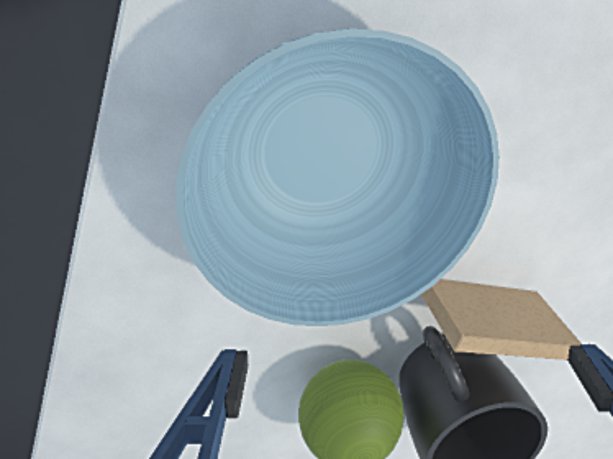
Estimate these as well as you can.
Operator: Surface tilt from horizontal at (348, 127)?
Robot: 0 degrees
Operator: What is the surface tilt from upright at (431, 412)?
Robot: 2 degrees
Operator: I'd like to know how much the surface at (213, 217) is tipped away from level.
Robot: 59 degrees
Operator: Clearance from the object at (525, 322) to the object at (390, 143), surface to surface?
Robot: 42 millimeters
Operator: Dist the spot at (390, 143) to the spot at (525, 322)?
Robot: 143 millimeters
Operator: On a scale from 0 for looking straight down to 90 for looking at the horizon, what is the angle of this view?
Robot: 33 degrees
